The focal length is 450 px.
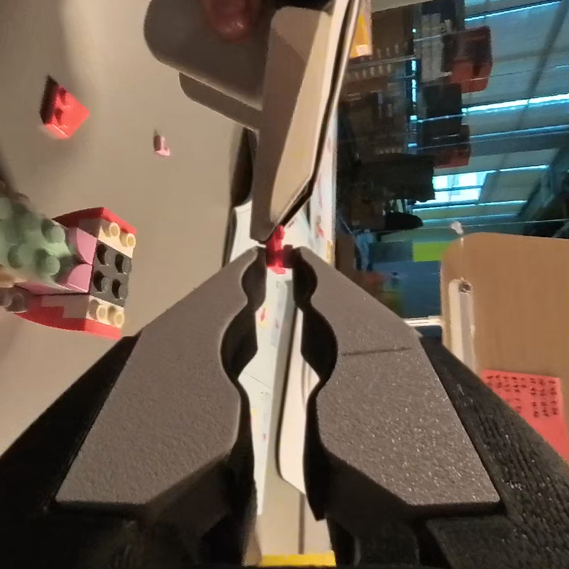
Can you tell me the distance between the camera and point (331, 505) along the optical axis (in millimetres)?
73

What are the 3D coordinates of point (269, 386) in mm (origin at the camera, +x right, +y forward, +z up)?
(-13, 372, -86)

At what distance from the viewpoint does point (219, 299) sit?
0.353 feet

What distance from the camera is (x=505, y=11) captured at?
4.099 m

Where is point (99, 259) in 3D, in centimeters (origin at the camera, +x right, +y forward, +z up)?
(-5.2, 12.6, 0.7)

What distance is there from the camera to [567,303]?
0.477 metres

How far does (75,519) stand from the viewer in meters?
0.062

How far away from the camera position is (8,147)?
141 millimetres

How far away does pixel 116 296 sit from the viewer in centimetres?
13.2

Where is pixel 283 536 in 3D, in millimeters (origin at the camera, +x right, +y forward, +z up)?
(-1, 406, -232)

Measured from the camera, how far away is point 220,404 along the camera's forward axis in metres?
0.080

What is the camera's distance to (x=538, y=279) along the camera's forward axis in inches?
19.14

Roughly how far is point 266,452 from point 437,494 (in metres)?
0.320

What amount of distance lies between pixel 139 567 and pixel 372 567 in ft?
0.095
